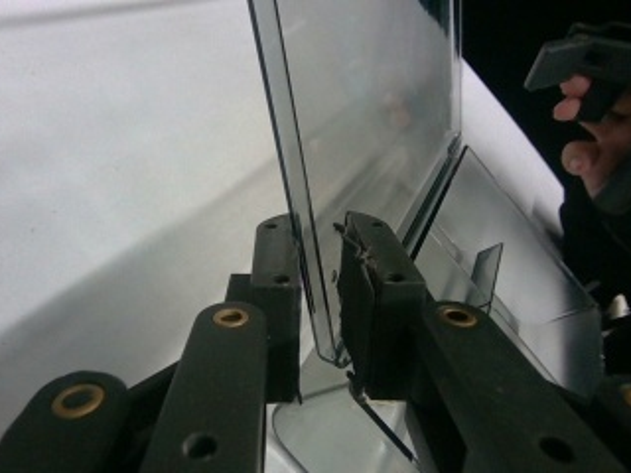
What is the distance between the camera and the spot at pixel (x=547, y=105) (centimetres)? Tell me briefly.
Depth: 50.2 centimeters.
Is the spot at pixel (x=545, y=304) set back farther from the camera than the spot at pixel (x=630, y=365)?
no
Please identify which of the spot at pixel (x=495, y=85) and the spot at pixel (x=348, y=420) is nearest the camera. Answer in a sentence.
The spot at pixel (x=348, y=420) is closer.
